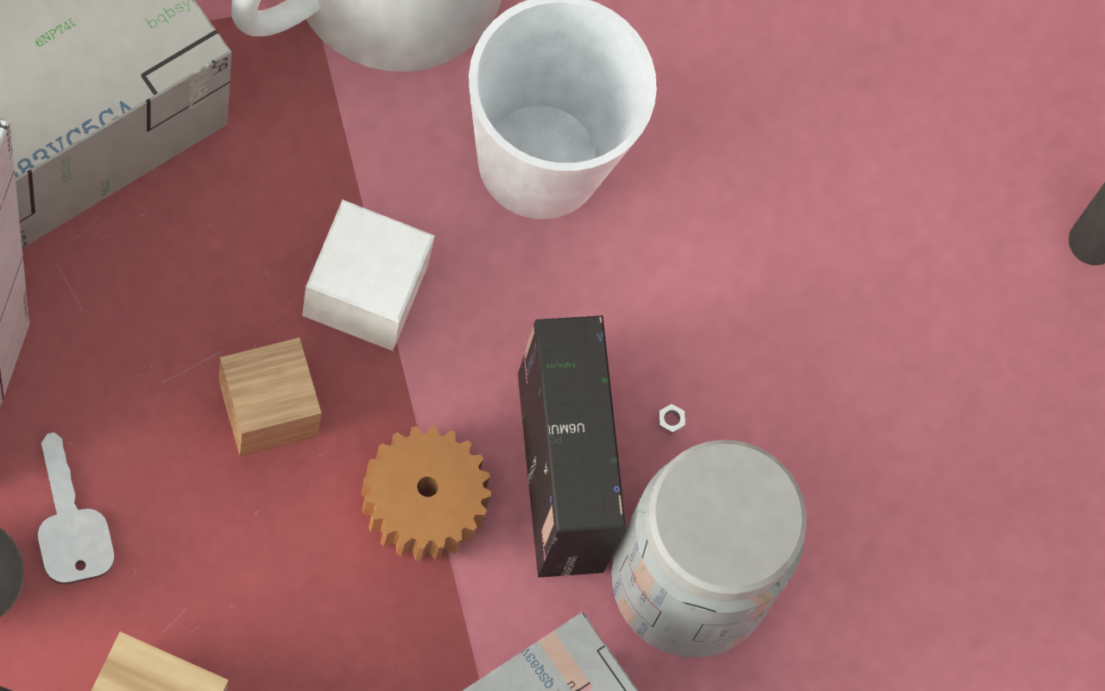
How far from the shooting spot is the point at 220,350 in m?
1.381

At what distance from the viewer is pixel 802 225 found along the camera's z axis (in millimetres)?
1421

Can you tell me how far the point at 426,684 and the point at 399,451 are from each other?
0.087m

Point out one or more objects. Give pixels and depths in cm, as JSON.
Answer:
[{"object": "box", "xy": [571, 446], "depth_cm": 131.2}, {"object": "cube", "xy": [269, 396], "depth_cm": 134.6}]

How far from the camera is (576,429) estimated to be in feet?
4.313

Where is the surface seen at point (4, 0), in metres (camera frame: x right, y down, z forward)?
(-0.200, -0.126, 1.334)

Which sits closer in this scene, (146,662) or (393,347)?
(146,662)

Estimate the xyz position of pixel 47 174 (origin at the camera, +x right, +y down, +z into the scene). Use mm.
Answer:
(-183, -62, 1330)

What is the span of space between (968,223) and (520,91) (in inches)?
7.19

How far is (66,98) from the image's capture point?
1.325m

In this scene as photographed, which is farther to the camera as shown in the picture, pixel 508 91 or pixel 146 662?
pixel 508 91

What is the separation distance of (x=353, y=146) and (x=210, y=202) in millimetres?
60

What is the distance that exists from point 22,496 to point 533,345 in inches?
7.82

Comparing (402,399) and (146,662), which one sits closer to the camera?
(146,662)

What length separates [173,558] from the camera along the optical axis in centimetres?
135.5

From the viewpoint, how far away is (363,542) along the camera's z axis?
1.364 m

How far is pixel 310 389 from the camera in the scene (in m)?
1.348

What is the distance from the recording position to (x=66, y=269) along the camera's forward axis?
1384mm
